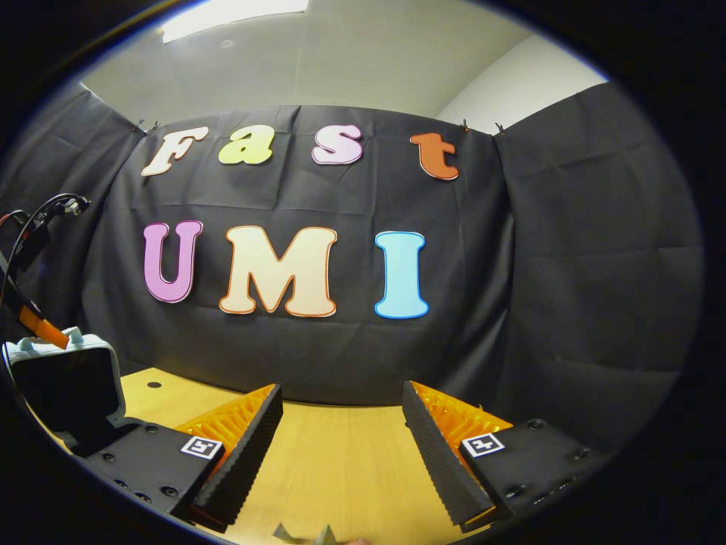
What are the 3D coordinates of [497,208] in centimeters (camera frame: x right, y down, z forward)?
(54.6, -29.2, 83.6)

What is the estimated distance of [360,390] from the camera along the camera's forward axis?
2.232 feet

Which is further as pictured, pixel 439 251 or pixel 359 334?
pixel 439 251

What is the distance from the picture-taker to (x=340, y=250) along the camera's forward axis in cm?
73.2

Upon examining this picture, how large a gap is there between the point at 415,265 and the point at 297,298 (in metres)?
0.382

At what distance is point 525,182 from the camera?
773mm

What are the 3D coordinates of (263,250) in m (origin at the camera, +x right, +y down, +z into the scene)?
(-0.299, -0.076, 0.682)

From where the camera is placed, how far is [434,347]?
2.376ft

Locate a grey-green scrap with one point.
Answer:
(326, 537)

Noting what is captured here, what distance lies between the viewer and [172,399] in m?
0.462

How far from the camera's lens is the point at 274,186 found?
0.723 metres

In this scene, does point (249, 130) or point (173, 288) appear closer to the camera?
point (173, 288)

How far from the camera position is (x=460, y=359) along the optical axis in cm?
75.9

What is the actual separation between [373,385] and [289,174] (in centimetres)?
84.5

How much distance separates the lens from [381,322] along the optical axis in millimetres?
709

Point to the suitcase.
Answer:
(59, 382)

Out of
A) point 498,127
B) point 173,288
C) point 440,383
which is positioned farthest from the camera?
point 498,127

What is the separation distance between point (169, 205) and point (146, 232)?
143 mm

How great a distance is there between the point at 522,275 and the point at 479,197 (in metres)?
0.377
